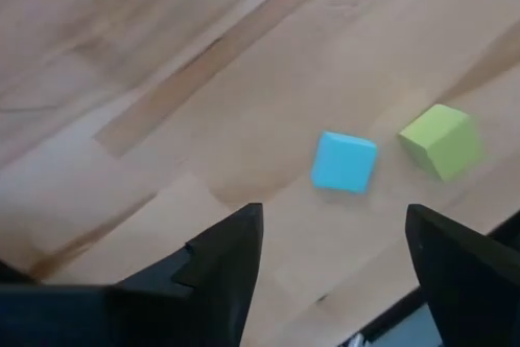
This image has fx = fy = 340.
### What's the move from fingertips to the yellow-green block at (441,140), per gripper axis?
6.0 cm right, 0.4 cm up, 7.9 cm forward

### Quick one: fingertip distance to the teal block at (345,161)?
9.2 cm

